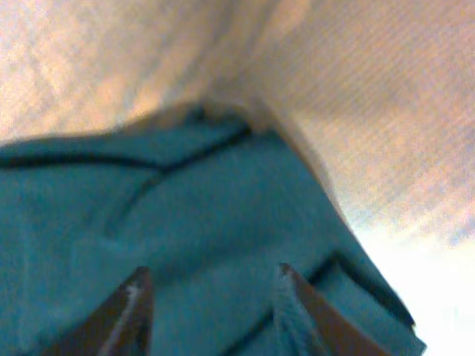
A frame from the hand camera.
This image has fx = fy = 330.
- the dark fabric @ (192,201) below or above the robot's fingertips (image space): above
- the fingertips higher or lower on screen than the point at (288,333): higher
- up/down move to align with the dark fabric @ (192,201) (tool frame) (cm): 4 down
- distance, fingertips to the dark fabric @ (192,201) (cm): 13
